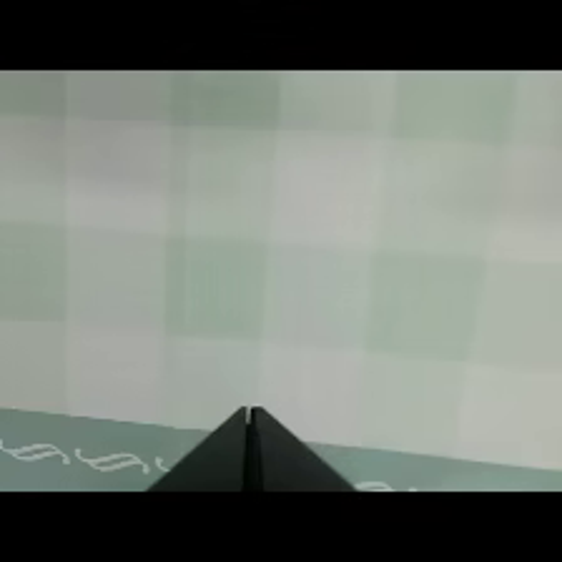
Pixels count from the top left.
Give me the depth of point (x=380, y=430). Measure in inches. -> around 9.4 in
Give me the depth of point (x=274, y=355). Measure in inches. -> around 9.3 in
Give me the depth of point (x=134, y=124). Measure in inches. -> around 8.6 in
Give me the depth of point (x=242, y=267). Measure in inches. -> around 9.0 in
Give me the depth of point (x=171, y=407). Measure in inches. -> around 9.7 in
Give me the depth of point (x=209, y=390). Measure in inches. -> around 9.5 in
